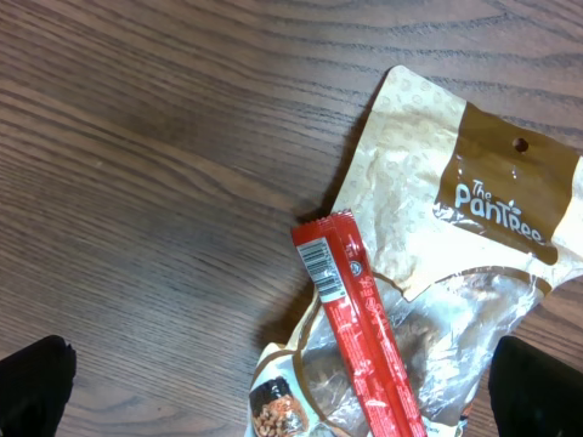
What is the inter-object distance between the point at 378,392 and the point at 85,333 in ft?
0.575

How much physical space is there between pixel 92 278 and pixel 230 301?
0.081m

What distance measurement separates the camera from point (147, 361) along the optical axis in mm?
243

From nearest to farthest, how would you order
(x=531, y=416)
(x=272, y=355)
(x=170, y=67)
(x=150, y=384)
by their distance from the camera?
(x=531, y=416) < (x=170, y=67) < (x=272, y=355) < (x=150, y=384)

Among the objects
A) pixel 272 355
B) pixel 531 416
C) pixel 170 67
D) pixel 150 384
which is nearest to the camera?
pixel 531 416

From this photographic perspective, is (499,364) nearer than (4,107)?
Yes

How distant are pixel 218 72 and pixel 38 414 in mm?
164

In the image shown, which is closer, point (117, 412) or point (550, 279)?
point (550, 279)

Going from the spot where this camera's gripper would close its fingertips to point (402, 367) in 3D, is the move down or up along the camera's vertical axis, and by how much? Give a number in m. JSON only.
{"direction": "down", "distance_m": 0.042}

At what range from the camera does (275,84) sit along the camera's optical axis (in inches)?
7.83

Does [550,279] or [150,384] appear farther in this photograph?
[150,384]

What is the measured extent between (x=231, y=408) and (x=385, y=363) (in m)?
0.113

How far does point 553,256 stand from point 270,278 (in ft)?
0.485

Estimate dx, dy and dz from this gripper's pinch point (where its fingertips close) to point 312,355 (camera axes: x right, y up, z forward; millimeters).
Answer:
(17, -41, 121)

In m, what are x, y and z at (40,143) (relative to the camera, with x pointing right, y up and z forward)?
(-0.133, 0.040, 0.203)

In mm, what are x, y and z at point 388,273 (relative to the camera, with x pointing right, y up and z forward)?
(50, -29, 206)

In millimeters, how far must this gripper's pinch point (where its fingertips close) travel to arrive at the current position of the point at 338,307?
113

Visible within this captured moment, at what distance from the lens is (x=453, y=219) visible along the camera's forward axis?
0.641 ft

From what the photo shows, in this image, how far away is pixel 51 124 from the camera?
200 millimetres

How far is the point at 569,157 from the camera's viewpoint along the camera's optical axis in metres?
0.210

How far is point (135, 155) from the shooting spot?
0.206 meters

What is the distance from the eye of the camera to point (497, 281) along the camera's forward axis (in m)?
0.205

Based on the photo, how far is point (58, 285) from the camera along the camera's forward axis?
0.742 feet

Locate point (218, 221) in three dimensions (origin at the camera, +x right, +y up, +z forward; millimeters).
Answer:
(-41, -2, 218)

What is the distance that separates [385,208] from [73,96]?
169 mm

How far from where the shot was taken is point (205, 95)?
0.199 m

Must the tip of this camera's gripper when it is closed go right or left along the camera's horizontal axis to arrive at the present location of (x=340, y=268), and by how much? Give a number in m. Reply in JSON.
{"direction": "right", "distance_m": 0.030}
